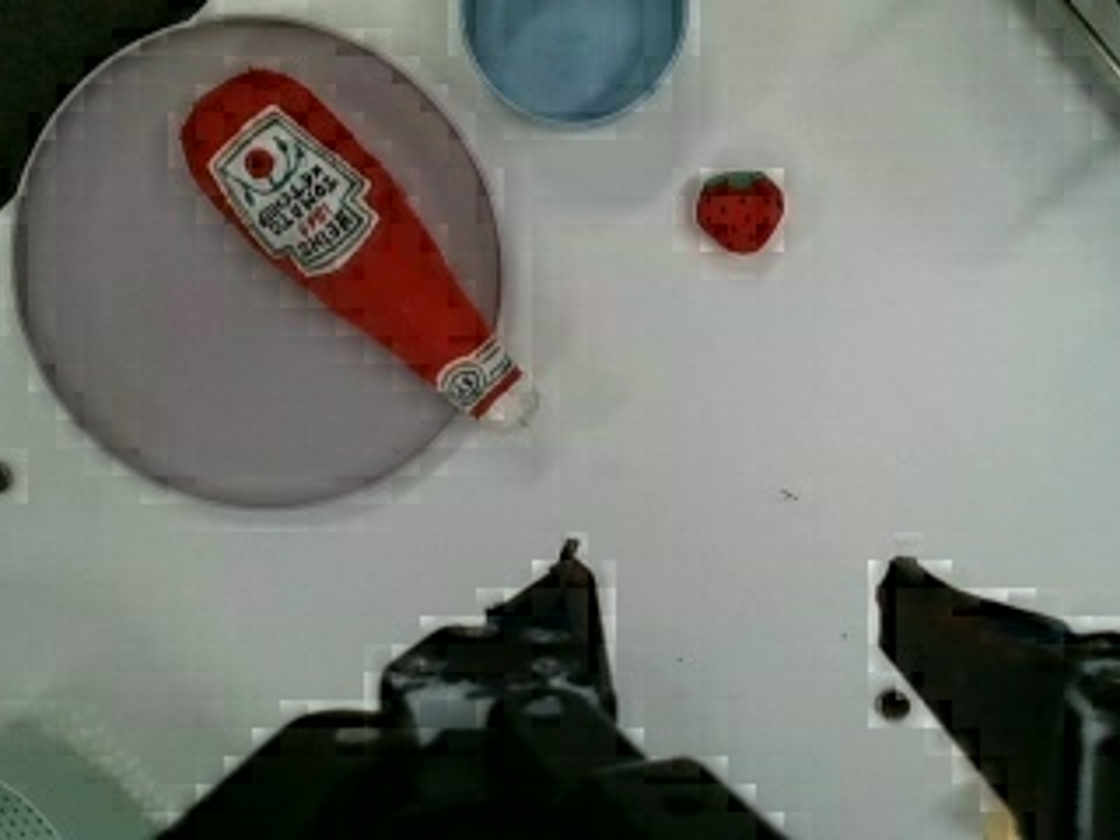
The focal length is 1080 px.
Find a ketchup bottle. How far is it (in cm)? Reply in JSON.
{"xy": [344, 239], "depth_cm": 48.2}
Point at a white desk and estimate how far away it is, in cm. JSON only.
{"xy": [824, 404], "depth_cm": 55.6}
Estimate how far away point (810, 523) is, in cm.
55.5
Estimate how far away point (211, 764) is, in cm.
54.3
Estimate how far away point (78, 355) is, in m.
0.52
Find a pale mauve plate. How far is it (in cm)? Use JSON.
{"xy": [155, 376], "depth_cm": 53.1}
